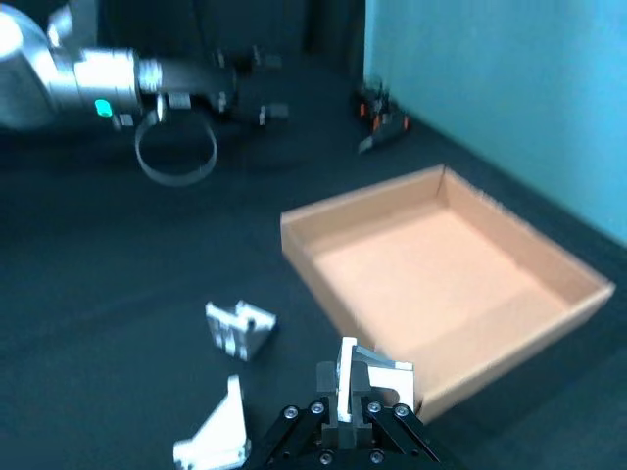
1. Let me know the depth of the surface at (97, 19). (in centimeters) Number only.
32.0
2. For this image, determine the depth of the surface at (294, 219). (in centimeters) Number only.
35.8
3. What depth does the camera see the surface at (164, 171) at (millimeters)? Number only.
472
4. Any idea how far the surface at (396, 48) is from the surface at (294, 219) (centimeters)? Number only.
85.5
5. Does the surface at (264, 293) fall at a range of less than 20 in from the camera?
Yes
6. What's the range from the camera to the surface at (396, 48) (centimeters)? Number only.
102.0
